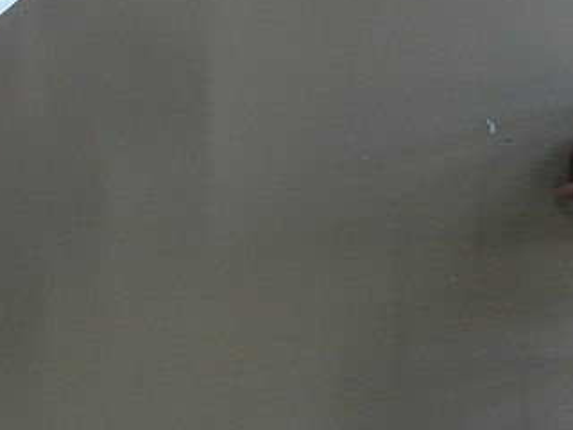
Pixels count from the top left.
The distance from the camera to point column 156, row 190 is 43.3 cm.
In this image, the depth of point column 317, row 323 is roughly 42.8 cm.
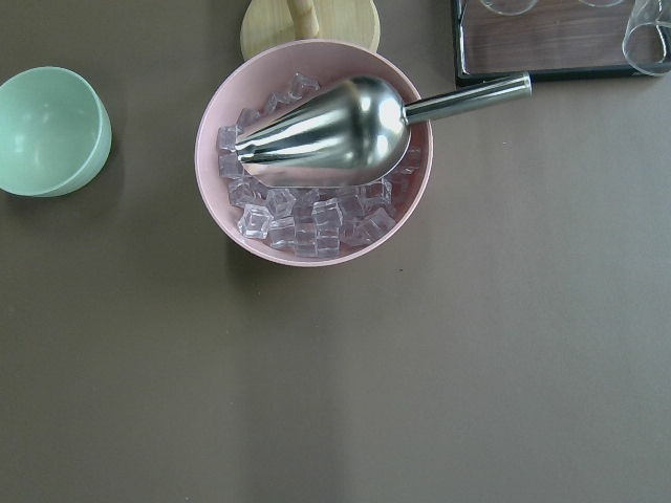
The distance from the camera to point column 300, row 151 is 39.4 cm.
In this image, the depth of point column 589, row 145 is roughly 47.2 cm.
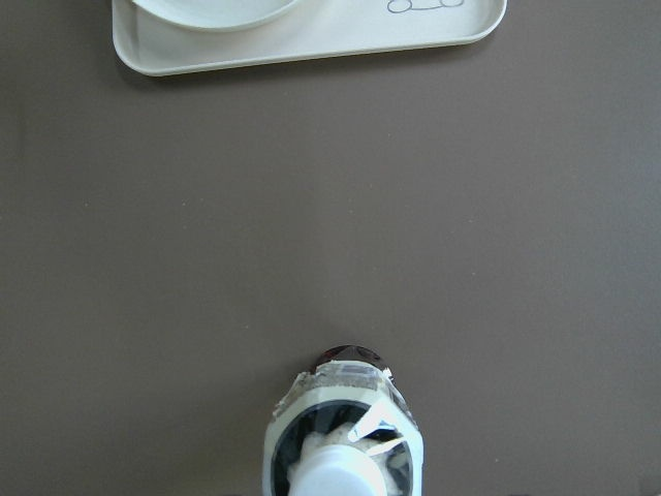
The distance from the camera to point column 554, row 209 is 35.3 cm.
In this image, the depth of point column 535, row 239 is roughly 35.2 cm.
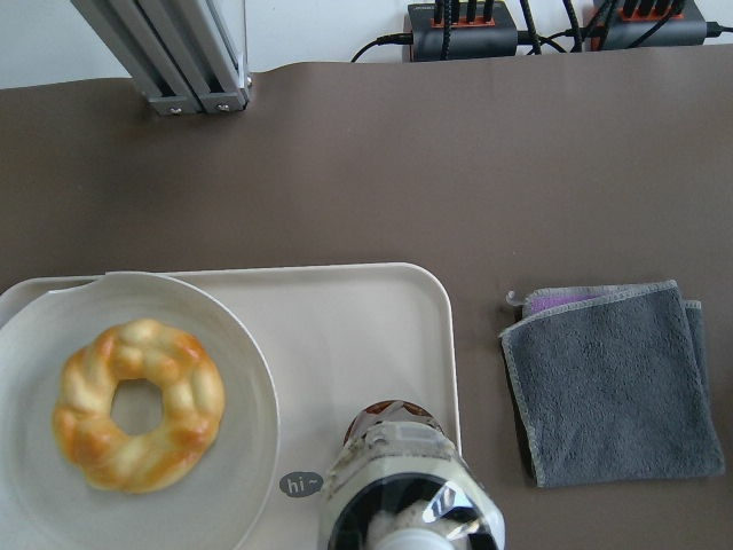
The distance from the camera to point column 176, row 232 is 37.1 cm.
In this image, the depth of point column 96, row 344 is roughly 33.0 cm.
